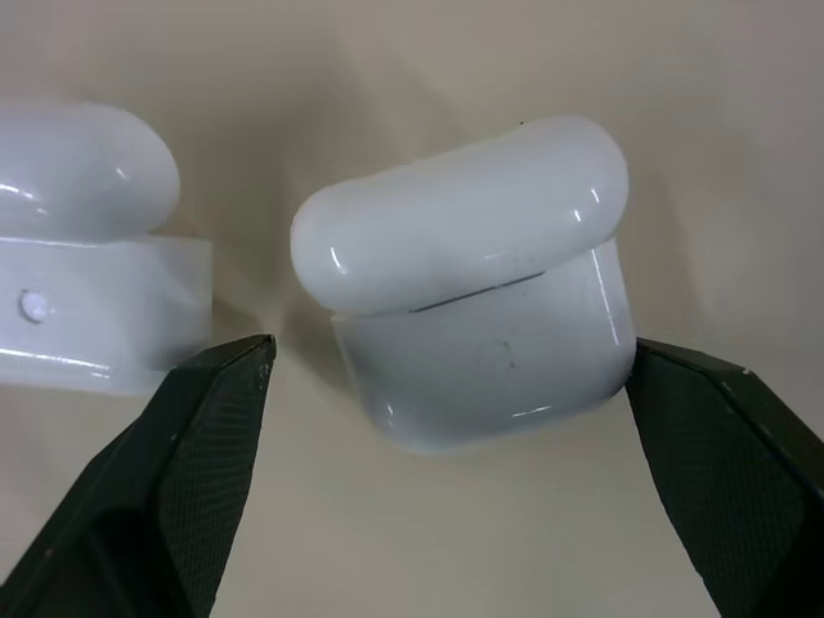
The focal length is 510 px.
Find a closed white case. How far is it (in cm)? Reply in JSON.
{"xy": [470, 285], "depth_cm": 8.1}
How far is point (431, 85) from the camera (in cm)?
10.5
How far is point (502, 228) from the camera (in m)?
0.08
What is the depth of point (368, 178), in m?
0.08
